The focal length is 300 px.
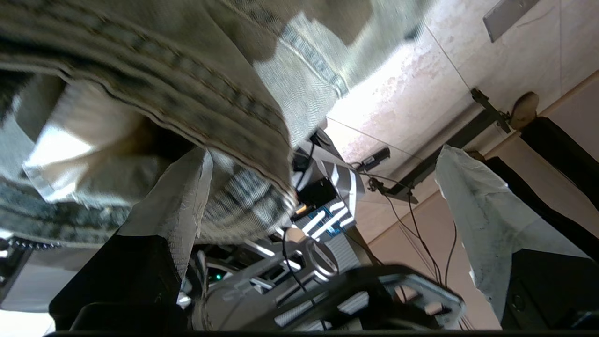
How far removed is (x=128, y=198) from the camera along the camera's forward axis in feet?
0.66

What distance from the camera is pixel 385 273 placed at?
246 millimetres

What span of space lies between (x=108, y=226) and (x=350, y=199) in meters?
0.54

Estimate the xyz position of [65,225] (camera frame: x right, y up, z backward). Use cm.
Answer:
(-17.6, -4.0, -22.4)

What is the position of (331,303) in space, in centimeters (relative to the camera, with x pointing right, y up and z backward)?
(2.5, -11.1, -25.5)

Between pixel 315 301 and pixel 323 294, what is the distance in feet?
0.04

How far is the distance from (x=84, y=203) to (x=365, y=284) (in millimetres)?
220

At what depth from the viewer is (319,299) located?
0.857ft

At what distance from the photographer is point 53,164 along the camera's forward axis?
0.633ft

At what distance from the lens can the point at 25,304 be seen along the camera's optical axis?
1.548 feet

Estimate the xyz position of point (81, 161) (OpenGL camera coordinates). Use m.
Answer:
(-0.144, 0.006, -0.197)

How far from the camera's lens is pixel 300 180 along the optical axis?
59.2 centimetres

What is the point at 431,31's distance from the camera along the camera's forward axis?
0.82 metres

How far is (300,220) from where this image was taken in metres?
0.60

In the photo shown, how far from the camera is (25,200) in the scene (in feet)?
0.71
